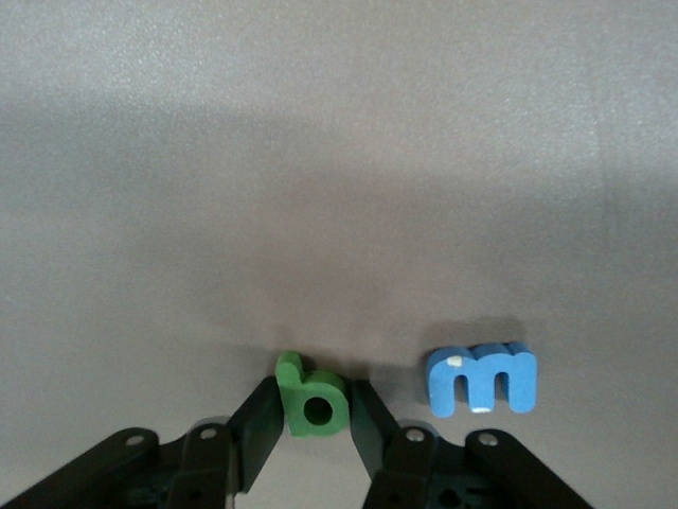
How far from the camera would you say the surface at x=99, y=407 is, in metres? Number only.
0.161

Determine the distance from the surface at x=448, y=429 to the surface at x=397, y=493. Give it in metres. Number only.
0.077

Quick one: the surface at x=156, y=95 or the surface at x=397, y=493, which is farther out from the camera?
surface at x=156, y=95

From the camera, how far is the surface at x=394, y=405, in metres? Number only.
0.136

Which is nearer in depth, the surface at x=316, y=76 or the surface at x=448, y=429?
surface at x=316, y=76

